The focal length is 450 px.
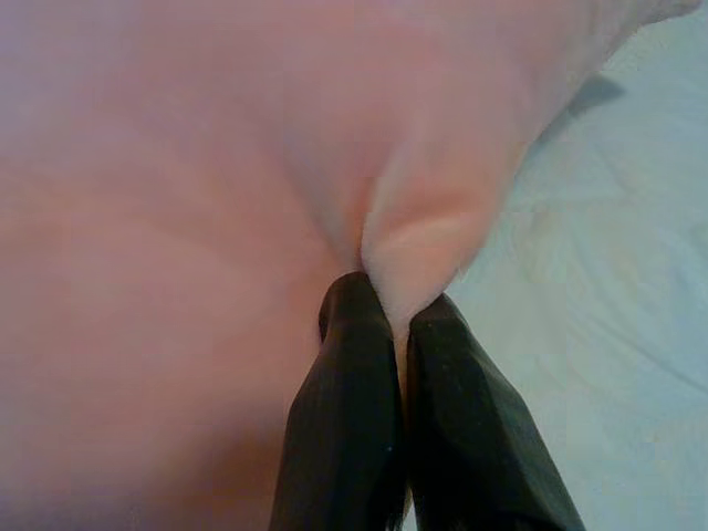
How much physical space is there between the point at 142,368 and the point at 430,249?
0.06 metres

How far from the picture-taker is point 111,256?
0.10m

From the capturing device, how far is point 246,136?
0.10 m

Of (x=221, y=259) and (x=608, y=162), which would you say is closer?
(x=221, y=259)

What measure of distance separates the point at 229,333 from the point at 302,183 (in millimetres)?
37

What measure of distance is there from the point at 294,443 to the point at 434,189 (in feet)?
0.18

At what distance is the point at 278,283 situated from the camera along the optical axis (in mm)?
102

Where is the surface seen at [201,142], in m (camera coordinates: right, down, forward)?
(-0.035, -0.028, 0.106)

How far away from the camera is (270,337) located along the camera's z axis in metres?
0.10

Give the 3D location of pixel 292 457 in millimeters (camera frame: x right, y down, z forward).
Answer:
(-8, 26, 60)

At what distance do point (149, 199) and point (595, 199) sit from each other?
9.23 inches

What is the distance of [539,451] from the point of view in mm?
60

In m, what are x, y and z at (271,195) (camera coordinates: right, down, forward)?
(-0.019, -0.015, 0.104)

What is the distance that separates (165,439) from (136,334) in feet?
0.07

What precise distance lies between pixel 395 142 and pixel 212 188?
0.04 metres

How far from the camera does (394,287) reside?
0.08 meters

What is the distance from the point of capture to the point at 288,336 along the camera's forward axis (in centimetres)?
9.8

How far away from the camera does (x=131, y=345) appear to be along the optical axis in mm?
92

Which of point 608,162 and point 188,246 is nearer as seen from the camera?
point 188,246

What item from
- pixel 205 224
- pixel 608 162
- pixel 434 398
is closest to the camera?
pixel 434 398

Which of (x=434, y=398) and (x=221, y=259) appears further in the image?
(x=221, y=259)

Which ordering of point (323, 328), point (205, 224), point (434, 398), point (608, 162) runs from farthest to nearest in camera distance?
1. point (608, 162)
2. point (205, 224)
3. point (323, 328)
4. point (434, 398)

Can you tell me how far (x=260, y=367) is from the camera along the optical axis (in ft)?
0.31
